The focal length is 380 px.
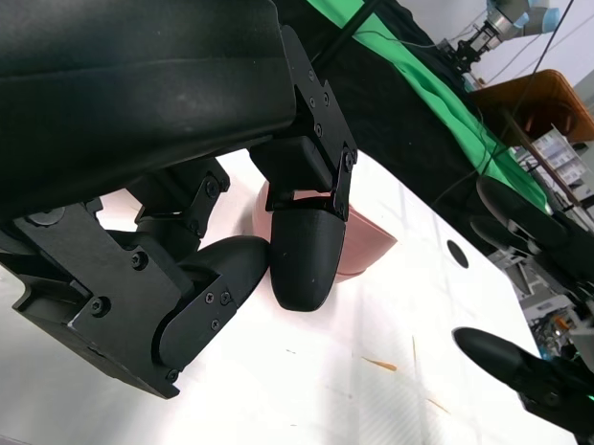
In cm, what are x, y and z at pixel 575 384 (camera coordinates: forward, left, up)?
(20.0, -15.0, -8.7)

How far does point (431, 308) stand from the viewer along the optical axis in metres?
0.477

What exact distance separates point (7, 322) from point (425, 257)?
0.497 metres

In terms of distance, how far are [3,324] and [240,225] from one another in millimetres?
187

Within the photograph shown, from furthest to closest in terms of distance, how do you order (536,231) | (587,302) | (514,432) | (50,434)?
(514,432) > (536,231) > (587,302) > (50,434)

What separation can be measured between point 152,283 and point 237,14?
6.2cm

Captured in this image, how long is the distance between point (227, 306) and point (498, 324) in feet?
1.956

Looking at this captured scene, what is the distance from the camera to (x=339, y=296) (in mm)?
370

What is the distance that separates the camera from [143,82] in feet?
0.200

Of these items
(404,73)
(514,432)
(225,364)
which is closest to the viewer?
(225,364)

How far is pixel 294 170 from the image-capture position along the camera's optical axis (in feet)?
0.428

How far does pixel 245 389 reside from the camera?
0.814 feet

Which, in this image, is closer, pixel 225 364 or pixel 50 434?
pixel 50 434

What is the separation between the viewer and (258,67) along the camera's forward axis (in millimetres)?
84

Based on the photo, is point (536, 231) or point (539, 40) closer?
point (536, 231)

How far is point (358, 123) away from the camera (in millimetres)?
859

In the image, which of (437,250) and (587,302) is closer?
(587,302)

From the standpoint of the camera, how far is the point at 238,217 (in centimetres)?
34.4

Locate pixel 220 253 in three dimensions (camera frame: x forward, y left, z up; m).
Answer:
(0.119, 0.024, -0.010)

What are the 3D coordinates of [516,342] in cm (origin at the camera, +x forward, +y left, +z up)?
(58.9, -34.7, -18.9)

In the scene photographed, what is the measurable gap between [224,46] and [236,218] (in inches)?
10.64

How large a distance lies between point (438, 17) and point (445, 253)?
57.92 inches

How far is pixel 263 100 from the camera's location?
87mm
